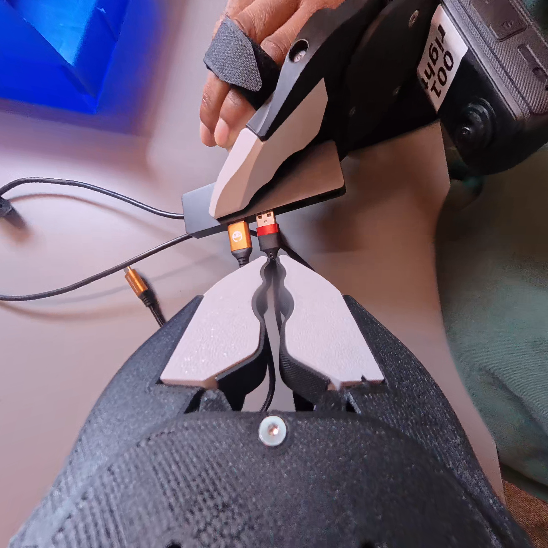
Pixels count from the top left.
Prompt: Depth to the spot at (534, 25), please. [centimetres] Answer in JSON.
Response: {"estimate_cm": 9.4}

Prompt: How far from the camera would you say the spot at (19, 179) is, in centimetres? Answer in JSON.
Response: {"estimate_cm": 19.3}

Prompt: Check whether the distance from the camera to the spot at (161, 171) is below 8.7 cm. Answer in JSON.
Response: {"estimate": false}

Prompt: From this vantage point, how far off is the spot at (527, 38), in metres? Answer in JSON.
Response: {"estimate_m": 0.094}

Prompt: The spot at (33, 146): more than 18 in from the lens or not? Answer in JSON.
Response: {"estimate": false}

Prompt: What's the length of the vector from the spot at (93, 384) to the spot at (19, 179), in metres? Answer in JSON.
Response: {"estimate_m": 0.181}

